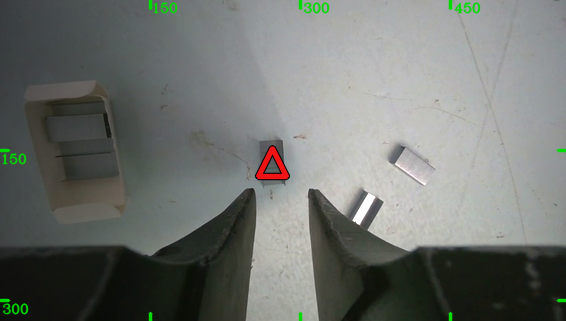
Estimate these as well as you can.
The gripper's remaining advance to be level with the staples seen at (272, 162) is 0.02 m.
